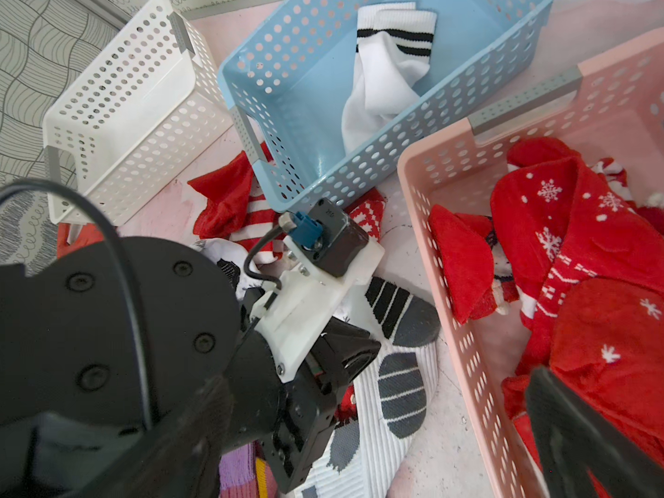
how far do I still have to push forward to be even with the blue basket at pixel (x=286, y=77)
=> 14.8 in
How far should you strafe to line up with the blue basket at pixel (x=286, y=77)?
=> Left 4.6 in
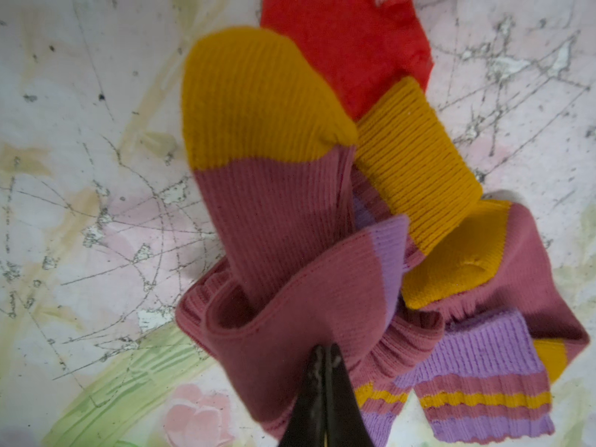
how far do I still have to push forward to be even with the red sock at pixel (x=364, y=44)
=> 2.3 in
How far should you strafe to line up with the red sock at pixel (x=364, y=44)?
=> Right 0.6 in
